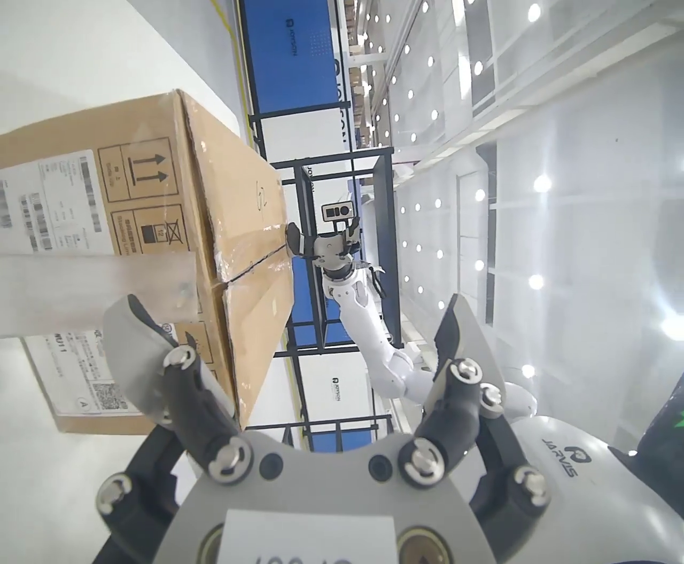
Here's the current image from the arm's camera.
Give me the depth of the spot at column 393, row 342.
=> 112.7 cm.
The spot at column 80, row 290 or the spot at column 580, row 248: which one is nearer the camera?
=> The spot at column 80, row 290.
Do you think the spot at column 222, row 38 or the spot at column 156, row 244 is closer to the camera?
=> The spot at column 156, row 244.
